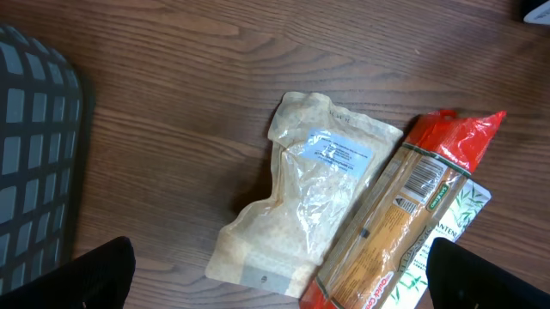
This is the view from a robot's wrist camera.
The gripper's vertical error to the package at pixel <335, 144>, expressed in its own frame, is 43 millimetres down.
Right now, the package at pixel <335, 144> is 203 millimetres from the gripper tips.
